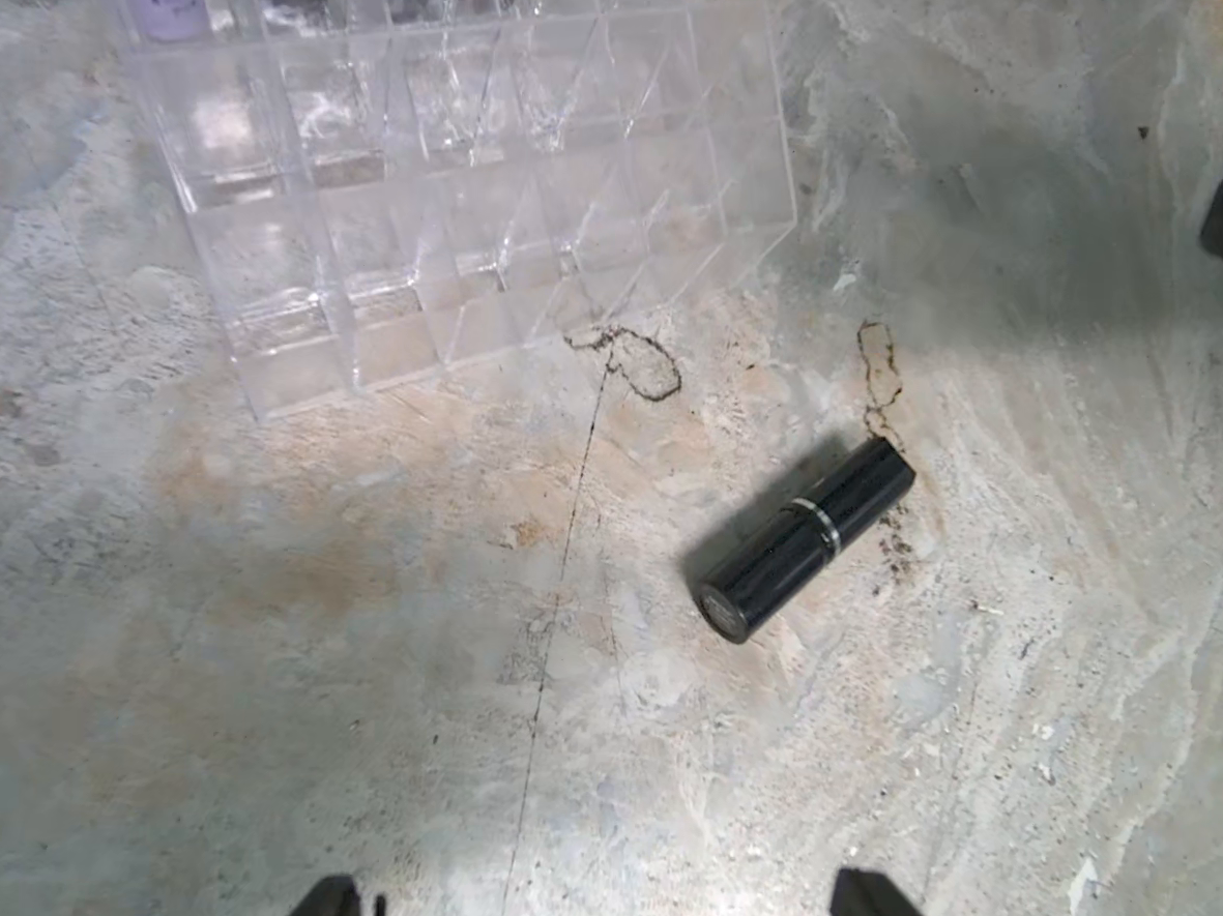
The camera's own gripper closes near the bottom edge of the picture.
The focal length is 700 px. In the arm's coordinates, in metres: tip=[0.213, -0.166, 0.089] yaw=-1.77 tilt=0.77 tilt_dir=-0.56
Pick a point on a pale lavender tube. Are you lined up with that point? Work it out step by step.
Pale lavender tube: pixel (176, 7)
Spot straight below the gripper: (494, 812)
Offset right in the image ≈ -0.078 m
Offset up in the image ≈ 0.150 m
Image right, in the arm's axes = (cos(yaw), sin(yaw)) = (cos(-1.77), sin(-1.77)) = (-0.198, -0.980)
Image up, in the arm's axes = (-sin(yaw), cos(yaw)) = (0.980, -0.198)
Move = offset right · image right + offset up · image up = -0.078 · (-0.198, -0.980) + 0.150 · (0.980, -0.198) = (0.162, 0.047) m
New position = tip + move = (0.213, -0.166) + (0.162, 0.047) = (0.375, -0.119) m
Length of the move = √(0.162² + 0.047²) = 0.169 m
Lined up (within 0.02 m)? 0.169 ≥ 0.02, so no
